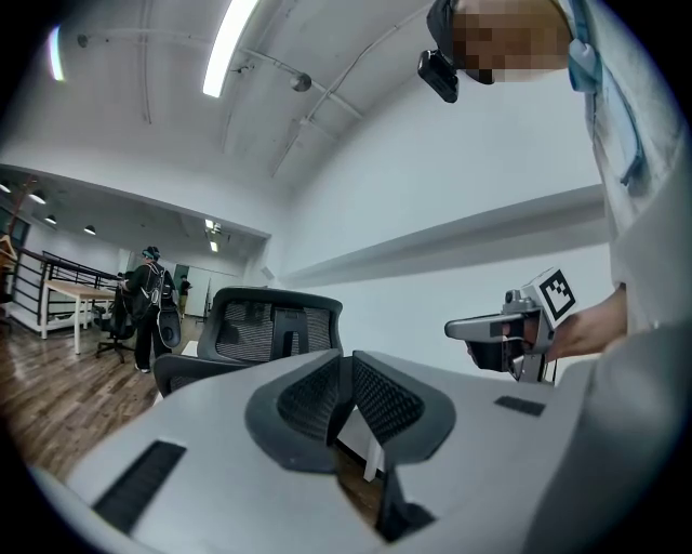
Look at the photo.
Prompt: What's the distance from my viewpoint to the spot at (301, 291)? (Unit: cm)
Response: Roughly 182 cm.

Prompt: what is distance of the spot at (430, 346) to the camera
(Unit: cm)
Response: Roughly 66 cm.

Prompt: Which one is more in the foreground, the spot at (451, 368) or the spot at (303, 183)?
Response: The spot at (451, 368).

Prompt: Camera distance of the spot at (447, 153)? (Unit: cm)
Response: Roughly 60 cm.

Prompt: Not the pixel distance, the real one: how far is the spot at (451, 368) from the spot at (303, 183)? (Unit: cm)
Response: Roughly 264 cm.

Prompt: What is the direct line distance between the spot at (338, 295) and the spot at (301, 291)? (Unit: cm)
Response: Roughly 72 cm.

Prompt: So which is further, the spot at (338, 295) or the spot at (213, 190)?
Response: The spot at (213, 190).

